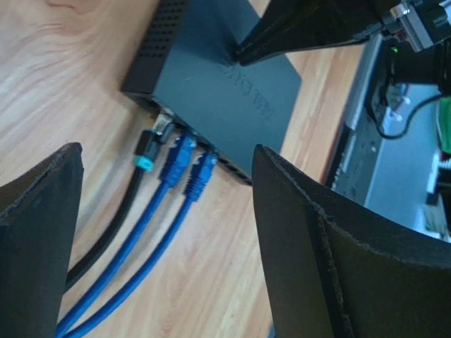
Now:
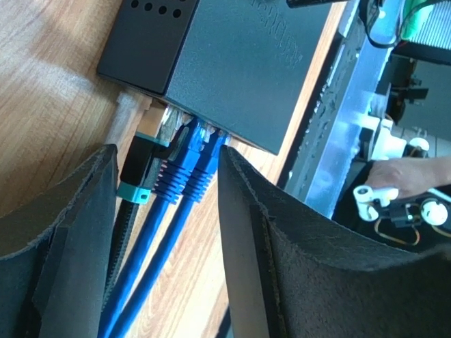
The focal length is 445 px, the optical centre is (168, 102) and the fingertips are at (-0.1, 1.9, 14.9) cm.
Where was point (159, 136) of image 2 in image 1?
[155, 128]
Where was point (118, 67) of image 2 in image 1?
[130, 85]
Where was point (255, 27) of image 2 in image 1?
[221, 77]
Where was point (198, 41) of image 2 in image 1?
[177, 75]
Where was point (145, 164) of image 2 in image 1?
[147, 143]
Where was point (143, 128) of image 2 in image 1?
[147, 126]
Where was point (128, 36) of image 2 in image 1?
[136, 70]
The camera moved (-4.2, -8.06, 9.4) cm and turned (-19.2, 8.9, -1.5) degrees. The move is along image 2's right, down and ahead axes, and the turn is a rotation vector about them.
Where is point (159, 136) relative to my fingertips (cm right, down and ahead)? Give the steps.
Match in image 1: (155, 128)
Lens distortion: small
Without the rotation = (155, 128) rotated by (19.2, -8.9, 1.5) degrees = (84, -27)
Shift in y = -27 - 136 = -163 px
Pixels from centre = -27 - 102 = -129 px
Depth = (focal length * move down - pixels from centre * move ahead) / shift = (445 * (-8.06) - (-129) * 9.4) / (-163) = (-3586.7 - (-1212.6)) / (-163) = -2374.1 / (-163) = 14.6 cm
Right of the camera = (x - centre x) * depth / focal length = (159 - 168) * 14.6 / 445 = -0.3 cm
Down from the camera = (y - centre y) * depth / focal length = (136 - 102) * 14.6 / 445 = 1.1 cm
Offset = (right, down, depth) - fingertips = (-0.3, 1.1, 14.6) - (-0.1, 1.9, 14.9) = (-0.2, -0.8, -0.3) cm
If I closed now, would that point be between the fingertips? yes
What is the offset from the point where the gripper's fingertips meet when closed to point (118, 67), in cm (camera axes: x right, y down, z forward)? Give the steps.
Match in image 1: (130, 85)
Lens distortion: small
Without the rotation = (130, 85) rotated by (19.2, -8.9, 1.5) degrees = (55, -77)
Shift in y = -77 - 67 = -144 px
Pixels from centre = -77 - 102 = -179 px
Depth = (focal length * move down - pixels from centre * move ahead) / shift = (445 * (-8.06) - (-179) * 9.4) / (-144) = (-3586.7 - (-1682.6)) / (-144) = -1904.1 / (-144) = 13.2 cm
Right of the camera = (x - centre x) * depth / focal length = (118 - 168) * 13.2 / 445 = -1.5 cm
Down from the camera = (y - centre y) * depth / focal length = (67 - 102) * 13.2 / 445 = -1.0 cm
Offset = (right, down, depth) - fingertips = (-1.5, -1.0, 13.2) - (-0.1, 1.9, 14.9) = (-1.4, -2.9, -1.7) cm
If I closed now, would that point be between the fingertips? no
